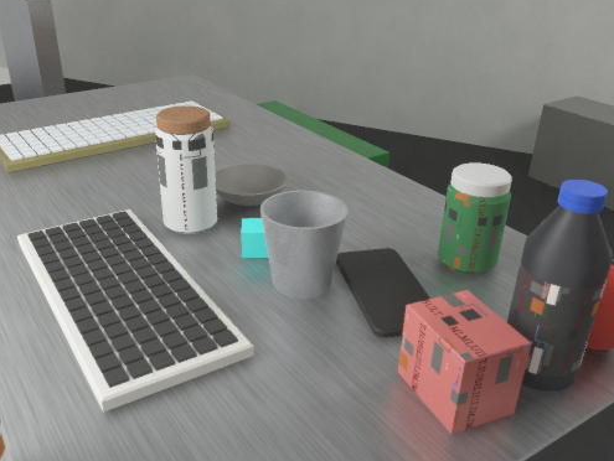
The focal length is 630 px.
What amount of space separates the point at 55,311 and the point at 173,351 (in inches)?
5.27

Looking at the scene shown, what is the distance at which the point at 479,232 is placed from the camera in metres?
0.633

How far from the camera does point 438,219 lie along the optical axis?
77.1cm

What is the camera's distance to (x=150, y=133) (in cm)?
97.9

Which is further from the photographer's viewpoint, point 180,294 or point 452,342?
point 180,294

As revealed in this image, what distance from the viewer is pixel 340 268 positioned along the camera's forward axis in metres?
0.655

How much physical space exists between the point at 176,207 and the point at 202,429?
0.304 meters

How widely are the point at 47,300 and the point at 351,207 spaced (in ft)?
1.239

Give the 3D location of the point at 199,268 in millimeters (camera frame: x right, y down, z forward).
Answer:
(-113, 40, 657)

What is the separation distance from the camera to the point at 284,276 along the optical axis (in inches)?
23.73

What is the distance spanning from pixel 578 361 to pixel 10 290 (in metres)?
0.518

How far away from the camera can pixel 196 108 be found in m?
0.697

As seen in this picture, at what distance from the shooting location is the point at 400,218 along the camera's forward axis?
2.531 ft

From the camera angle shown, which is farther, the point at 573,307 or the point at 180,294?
the point at 180,294

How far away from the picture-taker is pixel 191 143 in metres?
0.666

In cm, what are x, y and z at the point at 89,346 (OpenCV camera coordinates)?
(-17.9, 9.6, 51.2)

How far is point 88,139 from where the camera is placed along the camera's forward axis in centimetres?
94.2

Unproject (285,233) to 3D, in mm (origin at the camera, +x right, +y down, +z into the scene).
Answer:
(-19, 3, 570)

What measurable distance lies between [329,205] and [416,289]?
0.118 metres

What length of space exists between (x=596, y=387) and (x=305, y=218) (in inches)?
11.77
